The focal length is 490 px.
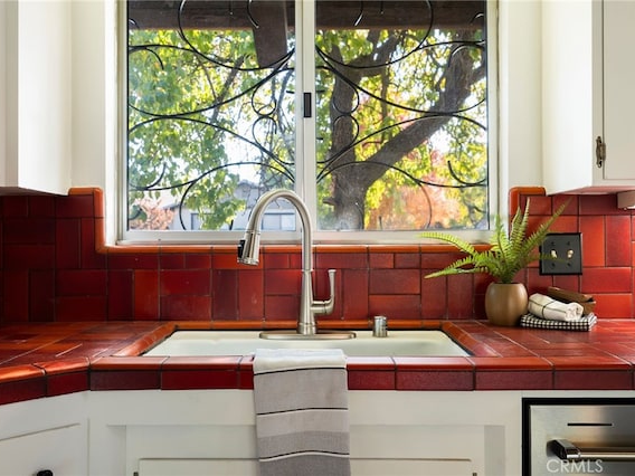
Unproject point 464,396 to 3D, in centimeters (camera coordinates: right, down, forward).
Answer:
(30, 32, 99)

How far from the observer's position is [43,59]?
1357 millimetres

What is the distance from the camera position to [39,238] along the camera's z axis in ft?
5.01

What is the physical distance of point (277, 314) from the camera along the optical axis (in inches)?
60.0

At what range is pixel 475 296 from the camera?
153 cm

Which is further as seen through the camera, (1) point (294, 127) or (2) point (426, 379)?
(1) point (294, 127)

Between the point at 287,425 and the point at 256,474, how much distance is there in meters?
0.13

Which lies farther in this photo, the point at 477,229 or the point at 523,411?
the point at 477,229

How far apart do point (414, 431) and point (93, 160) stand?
1.23m

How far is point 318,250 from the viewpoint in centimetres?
152

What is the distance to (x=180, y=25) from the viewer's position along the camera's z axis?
164 cm

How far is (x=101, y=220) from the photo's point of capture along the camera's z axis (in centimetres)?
152

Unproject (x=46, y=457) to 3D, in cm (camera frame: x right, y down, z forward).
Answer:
(-53, 43, 95)

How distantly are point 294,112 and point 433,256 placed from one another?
2.14 ft

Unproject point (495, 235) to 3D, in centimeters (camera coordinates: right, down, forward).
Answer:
(53, -1, 147)

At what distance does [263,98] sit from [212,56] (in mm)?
221

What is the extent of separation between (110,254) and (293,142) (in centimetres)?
68

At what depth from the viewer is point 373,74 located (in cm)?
163

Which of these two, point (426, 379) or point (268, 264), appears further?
point (268, 264)

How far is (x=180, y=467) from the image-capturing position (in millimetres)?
1014

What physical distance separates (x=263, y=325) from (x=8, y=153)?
0.82 meters
